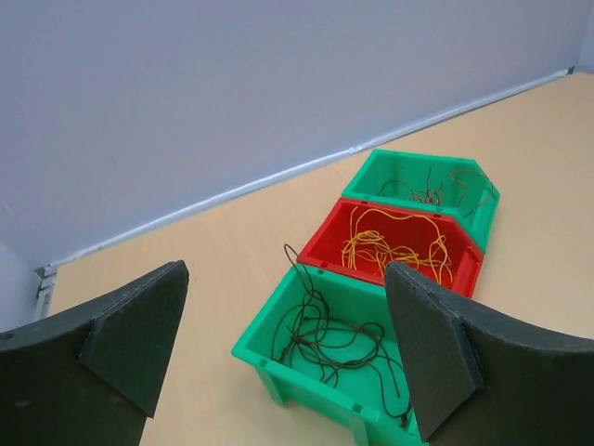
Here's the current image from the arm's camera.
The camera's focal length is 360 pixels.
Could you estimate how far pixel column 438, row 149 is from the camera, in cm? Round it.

I'd estimate 65 centimetres.

